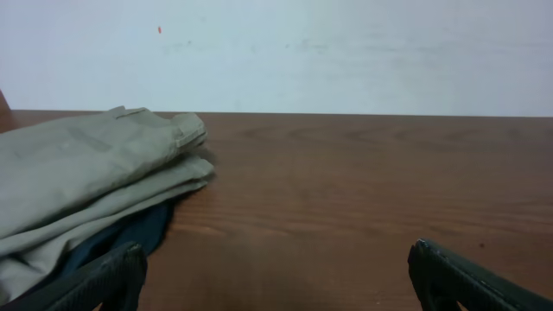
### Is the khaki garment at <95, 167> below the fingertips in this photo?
No.

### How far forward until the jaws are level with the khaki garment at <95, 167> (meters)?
Close to 0.168 meters.

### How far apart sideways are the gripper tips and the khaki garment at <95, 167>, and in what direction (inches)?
Probably 7.0 inches left.

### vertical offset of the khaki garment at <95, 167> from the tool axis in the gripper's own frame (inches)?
Move the gripper 2.2 inches down.

